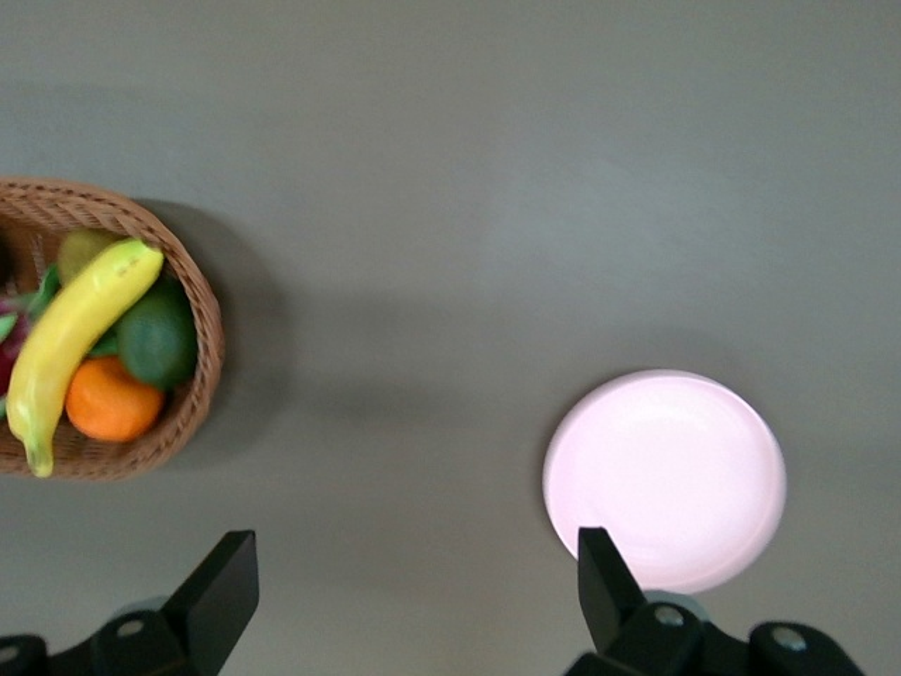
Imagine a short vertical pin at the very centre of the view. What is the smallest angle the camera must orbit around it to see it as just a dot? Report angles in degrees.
9 degrees
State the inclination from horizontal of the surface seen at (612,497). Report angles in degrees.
2 degrees
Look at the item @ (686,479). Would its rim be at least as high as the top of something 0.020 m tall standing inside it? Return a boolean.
false
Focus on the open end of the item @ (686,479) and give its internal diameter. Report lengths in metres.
0.185 m
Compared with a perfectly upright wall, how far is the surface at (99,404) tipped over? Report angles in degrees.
74 degrees
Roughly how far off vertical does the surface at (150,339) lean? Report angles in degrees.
76 degrees
